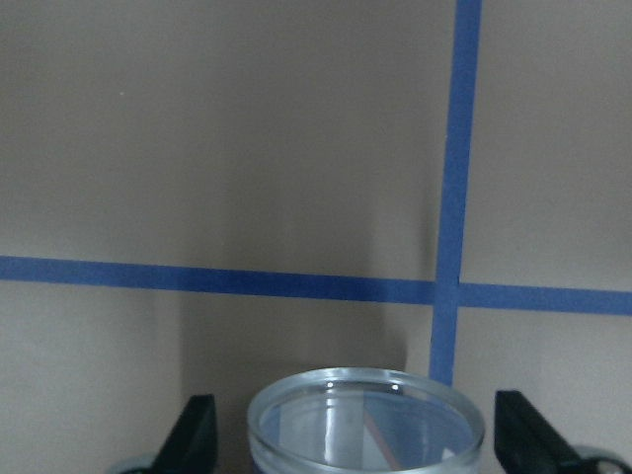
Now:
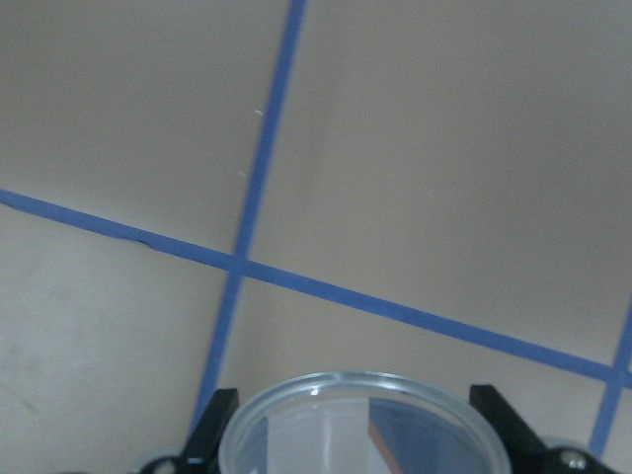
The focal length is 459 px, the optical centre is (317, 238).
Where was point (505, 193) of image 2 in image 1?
[274, 81]
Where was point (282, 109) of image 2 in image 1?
out of view
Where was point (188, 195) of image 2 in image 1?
out of view
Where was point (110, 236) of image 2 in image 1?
out of view
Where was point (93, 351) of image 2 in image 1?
out of view
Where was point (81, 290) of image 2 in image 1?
out of view
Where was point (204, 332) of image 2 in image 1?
out of view
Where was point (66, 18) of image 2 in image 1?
out of view
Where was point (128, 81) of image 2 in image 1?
out of view
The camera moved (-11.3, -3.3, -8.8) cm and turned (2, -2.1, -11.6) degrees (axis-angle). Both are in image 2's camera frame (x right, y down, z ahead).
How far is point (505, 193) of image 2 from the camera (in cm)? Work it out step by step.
In image 1: (274, 81)
Lens distortion: small
Corrected for the turn = (274, 81) rotated by (-2, 2.1, 11.6) degrees = (322, 95)
Disparity in x = 322 − 505 = -183 px
Pixels from centre = 322 − 317 = 5 px
Depth = (focal length × move right − pixels from centre × move ahead) / disparity = (459 × (-11.3) − 5 × (-8.8)) / (-183) = (-5186.7 − (-44)) / (-183) = -5142.7 / (-183) = 28.1 cm
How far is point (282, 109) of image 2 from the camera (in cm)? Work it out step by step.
In image 1: out of view, so can't triangulate
Depth by eye ≈ 28.6 cm
